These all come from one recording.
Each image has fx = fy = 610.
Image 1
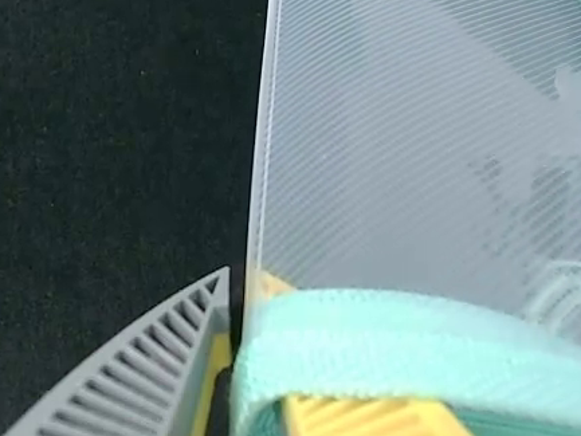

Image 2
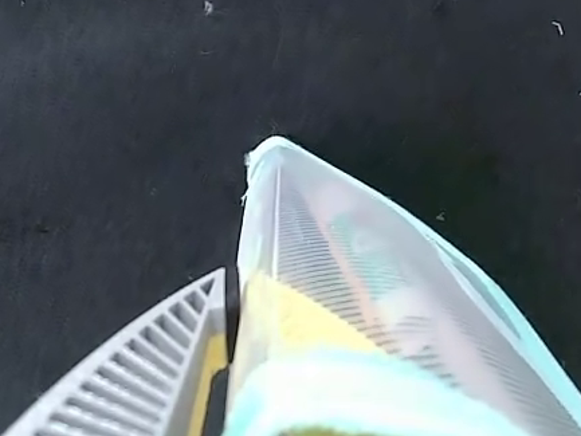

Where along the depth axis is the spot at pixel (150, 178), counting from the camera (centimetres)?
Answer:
19.0 cm.
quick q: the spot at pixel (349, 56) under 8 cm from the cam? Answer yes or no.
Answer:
No.
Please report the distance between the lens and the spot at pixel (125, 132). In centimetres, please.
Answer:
18.7 cm.
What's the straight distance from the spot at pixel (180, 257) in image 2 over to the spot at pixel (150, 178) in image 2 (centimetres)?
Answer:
2.7 cm.
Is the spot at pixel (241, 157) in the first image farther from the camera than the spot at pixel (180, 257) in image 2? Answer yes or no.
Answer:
Yes.
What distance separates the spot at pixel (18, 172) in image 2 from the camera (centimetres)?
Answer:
18.5 cm.
